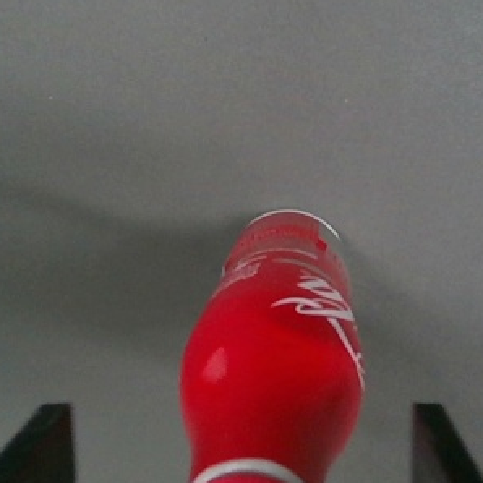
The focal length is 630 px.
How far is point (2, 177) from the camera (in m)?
0.282
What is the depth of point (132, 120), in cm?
27.5
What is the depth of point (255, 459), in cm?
12.1
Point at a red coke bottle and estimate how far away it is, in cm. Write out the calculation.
Location: (273, 378)
Endpoints: (182, 397), (356, 414)
Span in the image = √((356 − 182)² + (414 − 397)²) = 175 px
Physical span ≈ 4.2 cm
Depth = focal length × physical span / span in the image = 630 × 4.2 / 175 = 15.1 cm
